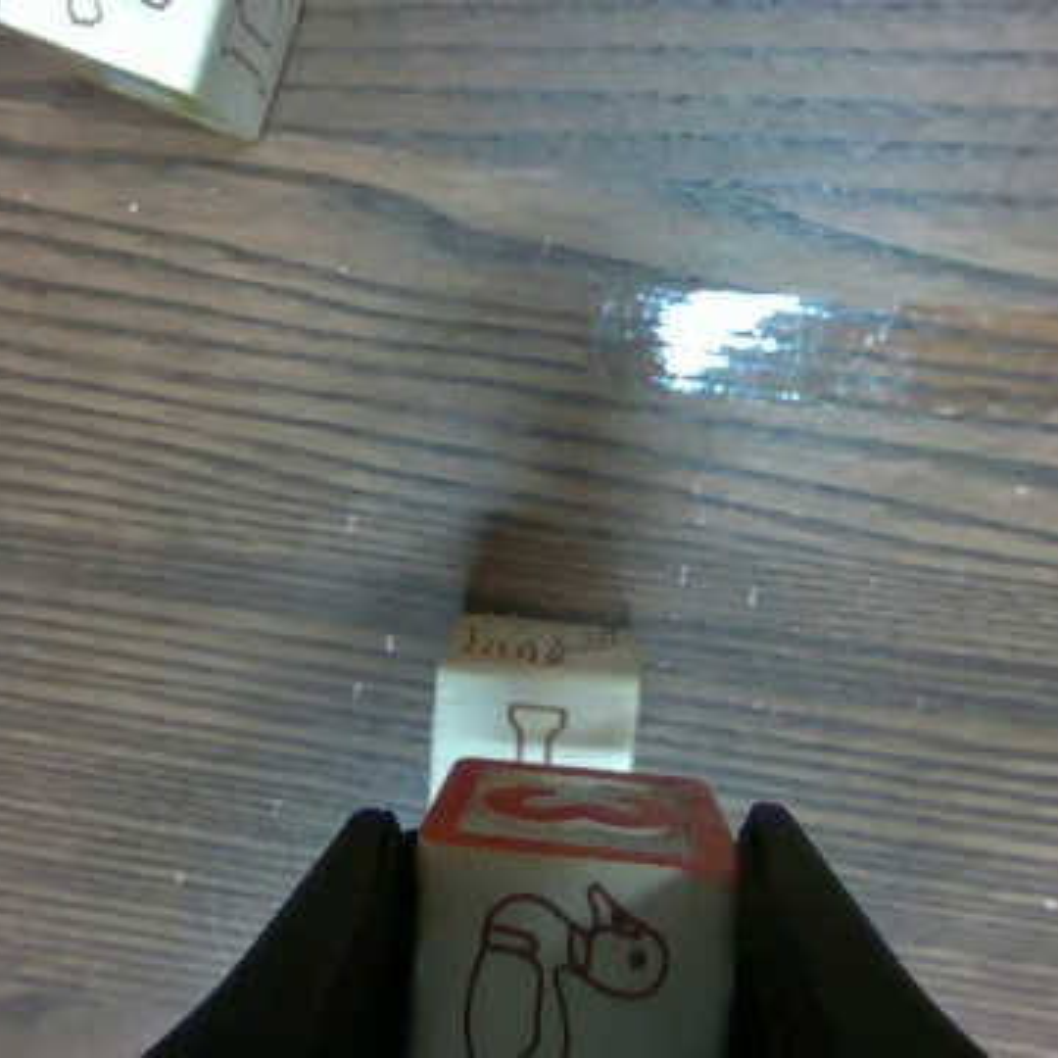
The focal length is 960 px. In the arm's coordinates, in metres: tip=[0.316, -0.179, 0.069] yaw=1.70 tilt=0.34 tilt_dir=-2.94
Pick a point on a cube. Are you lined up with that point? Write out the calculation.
Cube: at (577, 856)
Where the gripper would land: (534, 868)
Offset right in the picture ~ 0.004 m
Offset up in the picture ~ 0.008 m
Picture right, in the arm's axes = (cos(yaw), sin(yaw)) = (cos(1.70), sin(1.70)) = (-0.129, 0.992)
Picture up, in the arm's axes = (-sin(yaw), cos(yaw)) = (-0.992, -0.129)
Move = offset right * picture right + offset up * picture up = 0.004 * (-0.129, 0.992) + 0.008 * (-0.992, -0.129) = (-0.008, 0.003) m
Goal = tip + move = (0.316, -0.179) + (-0.008, 0.003) = (0.308, -0.176) m
Length of the move = sqrt((-0.008)**2 + 0.003**2) = 0.009 m
Lined up (within 0.02 m)? 0.009 < 0.02, so yes
